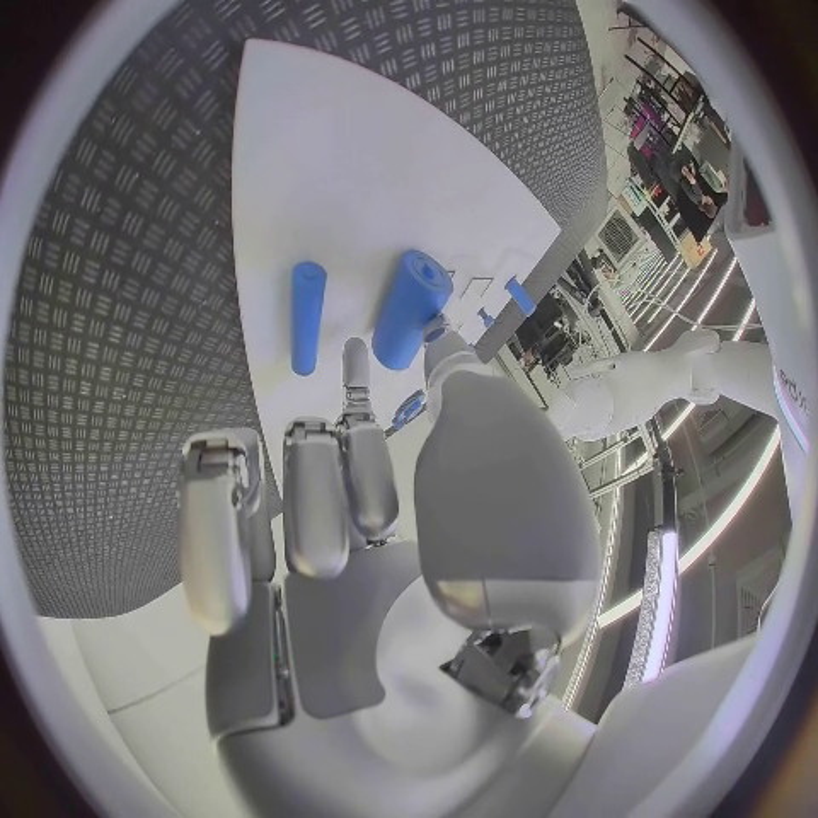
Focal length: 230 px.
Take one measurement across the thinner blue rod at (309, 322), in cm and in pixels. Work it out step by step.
True size ~ 4.9 cm
Opposite edges: (309, 261), (309, 374)
Size in pixels = 374 - 261 = 113 px
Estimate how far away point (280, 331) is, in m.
0.105
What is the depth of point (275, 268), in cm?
8.0
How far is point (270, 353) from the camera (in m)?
0.110
